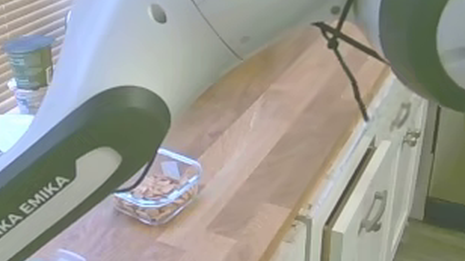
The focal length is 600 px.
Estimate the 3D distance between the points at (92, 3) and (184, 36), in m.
0.058
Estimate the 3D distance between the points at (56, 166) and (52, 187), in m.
0.015
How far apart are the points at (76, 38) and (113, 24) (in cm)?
2.6
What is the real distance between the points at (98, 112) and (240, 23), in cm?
9.3
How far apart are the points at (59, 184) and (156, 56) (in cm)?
9.1
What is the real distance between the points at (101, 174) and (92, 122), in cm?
3.7
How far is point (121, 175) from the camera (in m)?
0.352
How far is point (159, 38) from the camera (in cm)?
33.3
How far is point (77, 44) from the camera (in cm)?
34.3
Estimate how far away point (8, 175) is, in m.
0.336
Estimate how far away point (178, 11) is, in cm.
32.9
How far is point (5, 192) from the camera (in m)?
0.336
